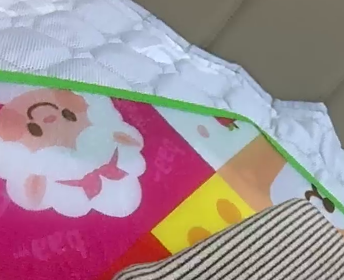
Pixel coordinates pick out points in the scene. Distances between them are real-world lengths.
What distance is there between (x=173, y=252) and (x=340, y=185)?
0.285 meters

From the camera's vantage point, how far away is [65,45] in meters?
0.330

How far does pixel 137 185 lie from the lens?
0.233m

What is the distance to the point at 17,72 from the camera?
0.824 ft

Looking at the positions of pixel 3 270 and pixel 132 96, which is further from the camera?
pixel 132 96

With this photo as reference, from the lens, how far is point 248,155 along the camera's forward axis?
334mm

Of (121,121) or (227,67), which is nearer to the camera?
(121,121)

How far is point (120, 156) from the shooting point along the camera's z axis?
244mm

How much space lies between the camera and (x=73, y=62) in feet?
1.029

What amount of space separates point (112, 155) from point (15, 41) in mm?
142

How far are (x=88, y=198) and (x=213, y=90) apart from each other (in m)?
0.248

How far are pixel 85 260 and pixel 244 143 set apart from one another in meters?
0.207

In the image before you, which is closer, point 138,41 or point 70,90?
point 70,90

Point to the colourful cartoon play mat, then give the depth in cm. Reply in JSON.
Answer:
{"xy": [3, 178], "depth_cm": 18.5}

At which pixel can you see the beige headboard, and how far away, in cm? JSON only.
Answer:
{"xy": [309, 0], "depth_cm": 45.8}

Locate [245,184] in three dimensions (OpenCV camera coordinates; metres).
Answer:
(0.058, 0.035, 0.299)

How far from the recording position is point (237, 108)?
42.1 cm

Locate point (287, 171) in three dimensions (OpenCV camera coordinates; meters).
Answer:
(0.109, 0.029, 0.350)

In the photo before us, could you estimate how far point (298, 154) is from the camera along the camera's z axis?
0.409 metres
